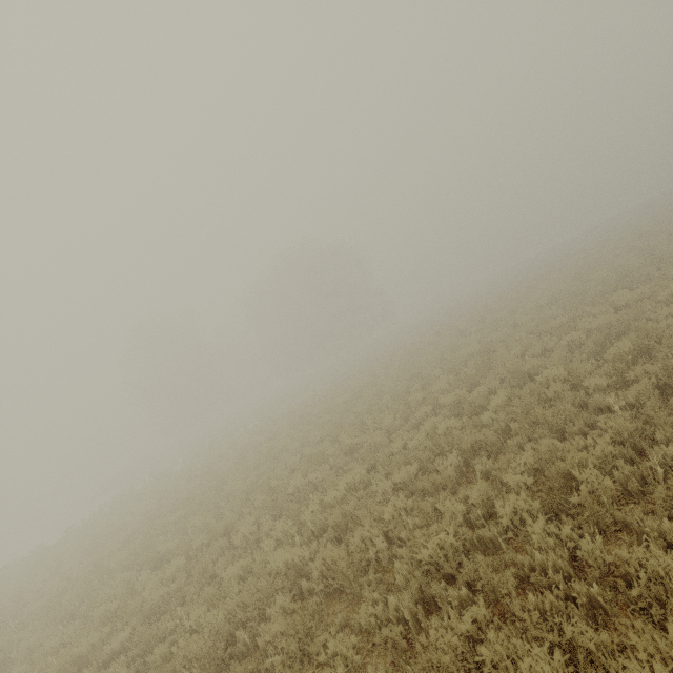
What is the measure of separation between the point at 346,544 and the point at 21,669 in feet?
26.7

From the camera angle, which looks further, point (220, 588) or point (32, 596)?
point (32, 596)

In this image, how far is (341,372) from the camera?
112 ft

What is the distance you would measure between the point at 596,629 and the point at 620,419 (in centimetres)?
311

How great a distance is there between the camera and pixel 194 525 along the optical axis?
36.6 feet

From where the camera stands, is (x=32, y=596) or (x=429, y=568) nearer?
(x=429, y=568)

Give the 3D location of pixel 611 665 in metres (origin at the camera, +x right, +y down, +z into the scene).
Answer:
(2.25, 2.69, 2.76)

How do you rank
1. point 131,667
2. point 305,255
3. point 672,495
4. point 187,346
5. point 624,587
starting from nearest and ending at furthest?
point 624,587
point 672,495
point 131,667
point 305,255
point 187,346

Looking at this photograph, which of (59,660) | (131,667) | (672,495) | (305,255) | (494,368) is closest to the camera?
(672,495)

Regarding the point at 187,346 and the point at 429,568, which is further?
the point at 187,346

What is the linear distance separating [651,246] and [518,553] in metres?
19.4

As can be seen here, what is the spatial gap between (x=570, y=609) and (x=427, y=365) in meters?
13.8

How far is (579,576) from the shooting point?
12.7 feet

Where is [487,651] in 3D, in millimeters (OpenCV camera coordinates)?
(1379, 2877, 3074)

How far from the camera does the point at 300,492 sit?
33.3ft

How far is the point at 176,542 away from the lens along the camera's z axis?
33.7 feet

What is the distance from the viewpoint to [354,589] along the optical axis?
525 cm

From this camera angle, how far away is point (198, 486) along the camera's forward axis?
1627cm

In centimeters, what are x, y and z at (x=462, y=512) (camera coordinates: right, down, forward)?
(207, 291, 555)
